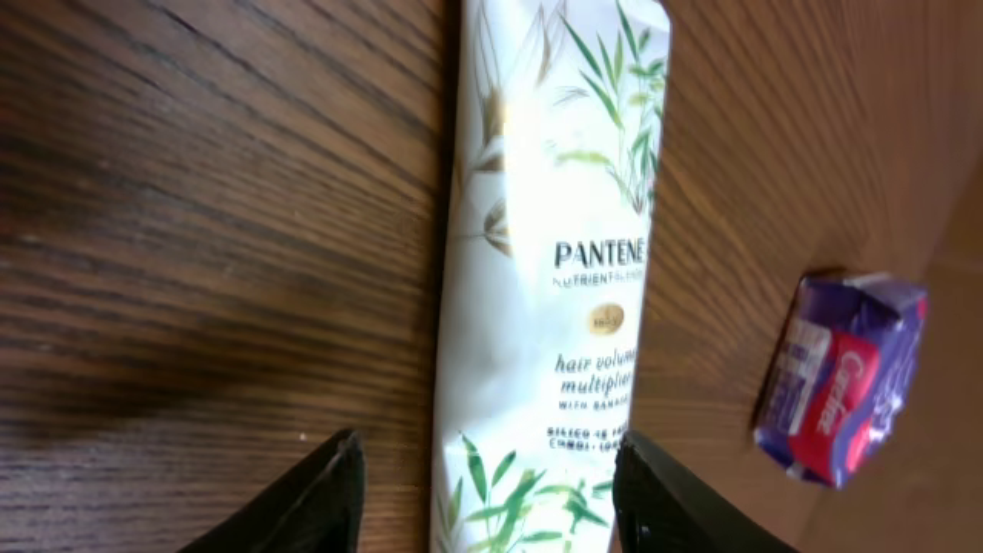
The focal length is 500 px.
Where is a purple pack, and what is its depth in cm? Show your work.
Pixel: (845, 358)
Endpoints: (809, 479), (871, 275)
Apparent span = √((871 − 809)² + (479 − 275)²) = 213 px
Physical span ≈ 14.6 cm
Distance = focal length × physical span ÷ apparent span = 500 × 14.6 ÷ 213 = 34.3 cm
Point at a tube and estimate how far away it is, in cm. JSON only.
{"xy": [564, 59], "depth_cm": 10.6}
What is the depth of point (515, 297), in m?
0.116
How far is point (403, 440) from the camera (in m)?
0.139
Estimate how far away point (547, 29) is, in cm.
10.4
